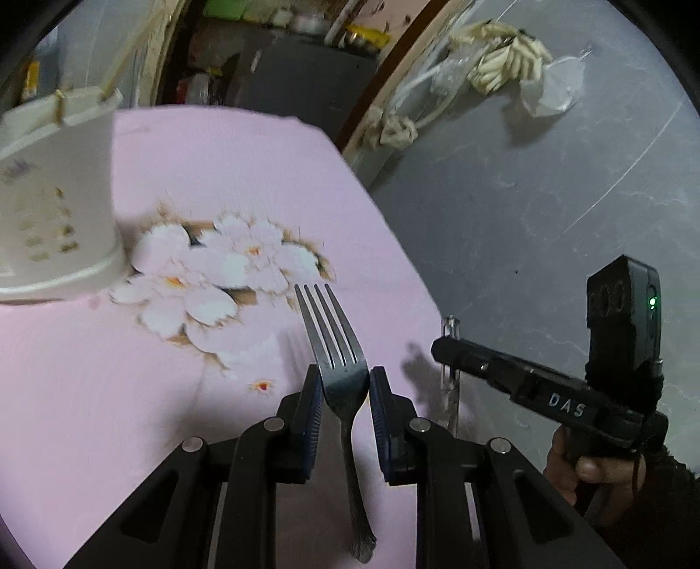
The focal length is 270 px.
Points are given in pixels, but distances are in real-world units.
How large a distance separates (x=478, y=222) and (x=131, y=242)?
73.1 centimetres

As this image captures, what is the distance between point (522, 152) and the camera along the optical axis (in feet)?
1.60

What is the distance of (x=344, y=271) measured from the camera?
25.3cm

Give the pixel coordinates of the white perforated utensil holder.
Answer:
(61, 206)

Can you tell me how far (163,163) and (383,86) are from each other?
2.529 ft

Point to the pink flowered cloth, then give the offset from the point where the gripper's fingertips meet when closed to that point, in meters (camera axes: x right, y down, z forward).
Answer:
[219, 153], offset (-0.148, -0.212, 0.123)

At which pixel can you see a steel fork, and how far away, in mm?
(339, 350), 119 mm

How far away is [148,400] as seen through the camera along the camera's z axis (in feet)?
0.39

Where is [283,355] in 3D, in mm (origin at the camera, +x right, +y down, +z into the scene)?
(-42, 33, 173)

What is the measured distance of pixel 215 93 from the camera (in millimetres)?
1049

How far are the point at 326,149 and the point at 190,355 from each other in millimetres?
373

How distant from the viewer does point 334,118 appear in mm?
1028

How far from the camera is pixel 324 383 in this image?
0.368ft

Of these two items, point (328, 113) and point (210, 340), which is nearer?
point (210, 340)

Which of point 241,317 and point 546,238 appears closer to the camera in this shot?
point 241,317

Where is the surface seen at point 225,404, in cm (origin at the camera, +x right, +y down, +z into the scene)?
(-7.1, 5.8, 14.0)

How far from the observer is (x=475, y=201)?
2.080ft

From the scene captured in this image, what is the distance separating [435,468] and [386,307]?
0.20 m

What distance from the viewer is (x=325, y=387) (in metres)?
0.11

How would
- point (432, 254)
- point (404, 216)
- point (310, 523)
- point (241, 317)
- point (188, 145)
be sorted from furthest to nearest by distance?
point (404, 216) → point (432, 254) → point (188, 145) → point (241, 317) → point (310, 523)
